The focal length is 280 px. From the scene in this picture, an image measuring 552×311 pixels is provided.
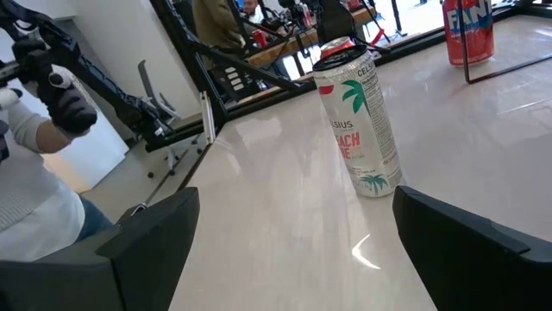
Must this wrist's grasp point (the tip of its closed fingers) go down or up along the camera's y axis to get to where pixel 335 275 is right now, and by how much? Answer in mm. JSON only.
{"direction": "down", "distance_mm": 97}

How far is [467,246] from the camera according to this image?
70mm

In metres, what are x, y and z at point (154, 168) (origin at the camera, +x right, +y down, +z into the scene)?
(-1.298, 0.140, 3.010)

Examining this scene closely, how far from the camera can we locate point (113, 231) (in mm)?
71

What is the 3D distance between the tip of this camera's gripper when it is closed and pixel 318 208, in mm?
258

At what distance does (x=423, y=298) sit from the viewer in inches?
8.62

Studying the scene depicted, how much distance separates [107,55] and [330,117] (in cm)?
429.4

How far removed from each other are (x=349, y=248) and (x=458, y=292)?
0.224 m

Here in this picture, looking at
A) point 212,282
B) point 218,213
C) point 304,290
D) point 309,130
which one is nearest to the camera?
point 304,290

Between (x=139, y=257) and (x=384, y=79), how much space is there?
0.646 meters

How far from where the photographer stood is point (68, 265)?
0.048 m

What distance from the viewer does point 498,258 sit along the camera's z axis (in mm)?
62

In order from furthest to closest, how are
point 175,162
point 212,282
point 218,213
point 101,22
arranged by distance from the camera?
point 101,22 → point 175,162 → point 218,213 → point 212,282

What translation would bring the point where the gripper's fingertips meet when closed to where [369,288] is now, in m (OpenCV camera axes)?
(0.072, 0.098, 0.136)

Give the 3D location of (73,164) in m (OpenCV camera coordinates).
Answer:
(-2.272, 0.098, 3.127)

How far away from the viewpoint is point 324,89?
26.8 cm

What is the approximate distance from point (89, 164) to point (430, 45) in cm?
368.6

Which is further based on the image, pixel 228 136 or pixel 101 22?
pixel 101 22

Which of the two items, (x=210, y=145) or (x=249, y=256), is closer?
(x=249, y=256)

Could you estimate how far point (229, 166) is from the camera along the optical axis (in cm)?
57.4

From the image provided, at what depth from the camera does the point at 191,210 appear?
0.098 metres

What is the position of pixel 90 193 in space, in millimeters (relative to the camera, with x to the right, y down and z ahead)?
(-2118, 437, 3193)

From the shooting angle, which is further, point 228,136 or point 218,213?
point 228,136

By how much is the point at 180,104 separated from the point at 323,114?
366.7cm

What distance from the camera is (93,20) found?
3.488 meters

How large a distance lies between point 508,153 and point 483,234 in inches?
12.37

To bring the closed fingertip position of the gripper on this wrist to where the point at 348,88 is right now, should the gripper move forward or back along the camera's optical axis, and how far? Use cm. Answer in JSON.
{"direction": "forward", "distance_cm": 14.7}
